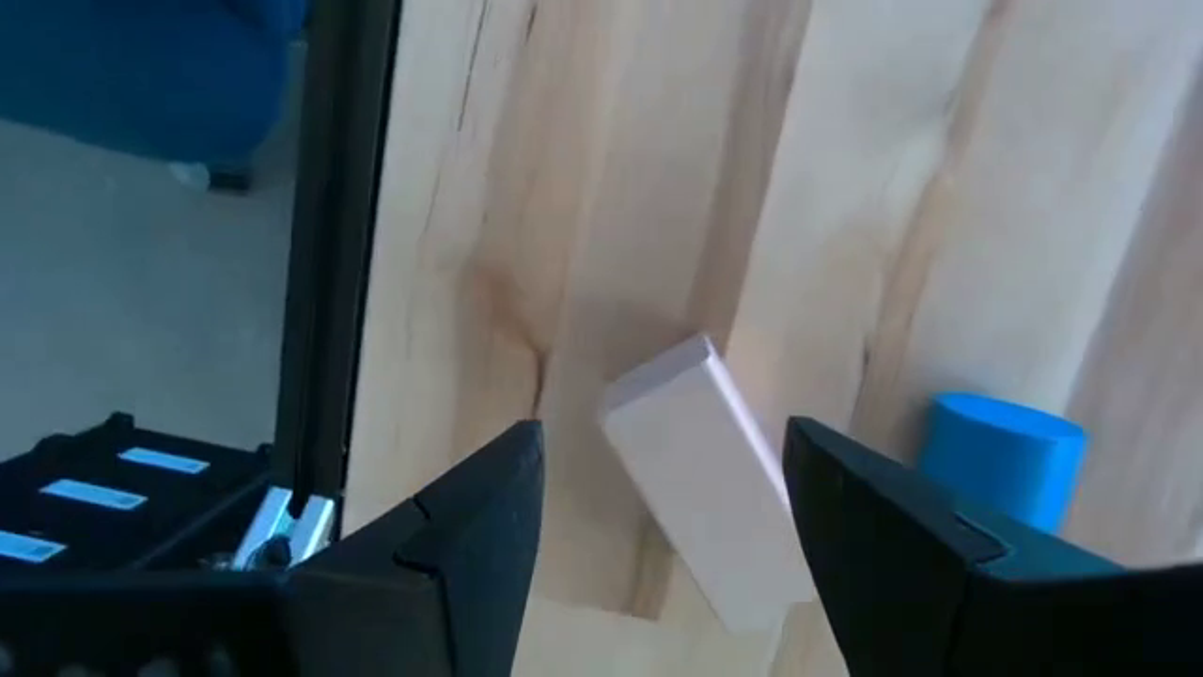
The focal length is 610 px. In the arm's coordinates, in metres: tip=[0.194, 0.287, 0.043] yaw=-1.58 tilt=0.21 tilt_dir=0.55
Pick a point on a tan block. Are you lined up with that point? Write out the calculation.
Tan block: at (700, 478)
Going straight down, the gripper lands at: (675, 400)
Offset right in the image ≈ 0.006 m
Offset up in the image ≈ -0.020 m
Image right, in the arm's axes = (cos(yaw), sin(yaw)) = (cos(-1.58), sin(-1.58)) = (-0.009, -1.000)
Image up, in the arm's axes = (-sin(yaw), cos(yaw)) = (1.000, -0.009)
Move = offset right · image right + offset up · image up = 0.006 · (-0.009, -1.000) + (-0.020) · (1.000, -0.009) = (-0.020, -0.006) m
Goal = tip + move = (0.194, 0.287) + (-0.020, -0.006) = (0.174, 0.281) m
Distance to move = √((-0.020)² + (-0.006)²) = 0.021 m
Lined up (within 0.02 m)? 0.021 ≥ 0.02, so no
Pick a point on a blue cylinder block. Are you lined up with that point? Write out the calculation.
Blue cylinder block: at (1002, 461)
Going straight down, the gripper lands at: (675, 400)
Offset right in the image ≈ 0.072 m
Offset up in the image ≈ -0.012 m
Image right, in the arm's axes = (cos(yaw), sin(yaw)) = (cos(-1.58), sin(-1.58)) = (-0.009, -1.000)
Image up, in the arm's axes = (-sin(yaw), cos(yaw)) = (1.000, -0.009)
Move = offset right · image right + offset up · image up = 0.072 · (-0.009, -1.000) + (-0.012) · (1.000, -0.009) = (-0.013, -0.072) m
Goal = tip + move = (0.194, 0.287) + (-0.013, -0.072) = (0.181, 0.215) m
Distance to move = √((-0.013)² + (-0.072)²) = 0.073 m
Lined up (within 0.02 m)? 0.073 ≥ 0.02, so no
